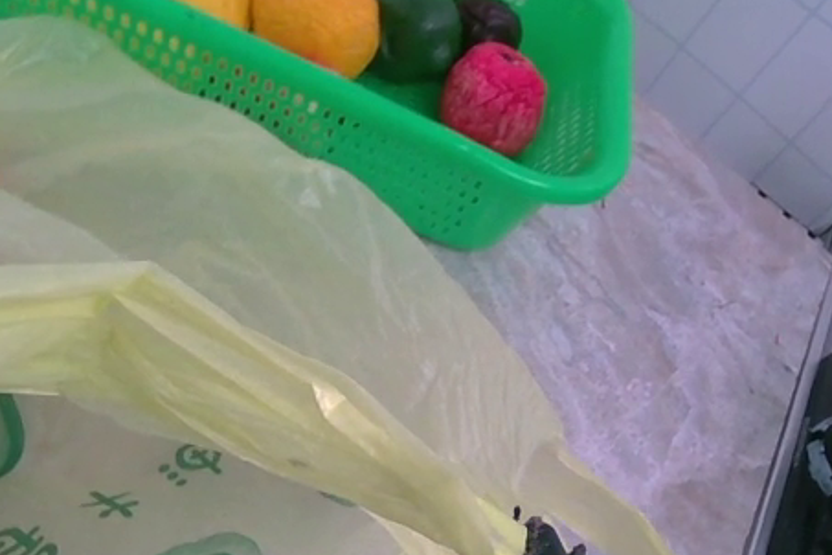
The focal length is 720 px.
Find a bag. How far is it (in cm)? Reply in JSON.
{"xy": [79, 526], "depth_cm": 24.1}
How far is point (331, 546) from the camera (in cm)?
27.3
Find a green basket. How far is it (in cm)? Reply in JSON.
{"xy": [460, 193], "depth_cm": 36.8}
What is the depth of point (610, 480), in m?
0.383
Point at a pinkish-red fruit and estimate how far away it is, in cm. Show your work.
Location: (493, 98)
Endpoints: (449, 72), (540, 117)
Span in pixels = √((540 − 449)² + (117 − 72)²) = 102 px
True span ≈ 6.2 cm
Depth = focal length × true span ÷ span in pixels = 720 × 6.2 ÷ 102 = 43.8 cm
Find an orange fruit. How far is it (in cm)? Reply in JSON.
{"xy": [316, 10], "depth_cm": 38.8}
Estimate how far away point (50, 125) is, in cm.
27.9
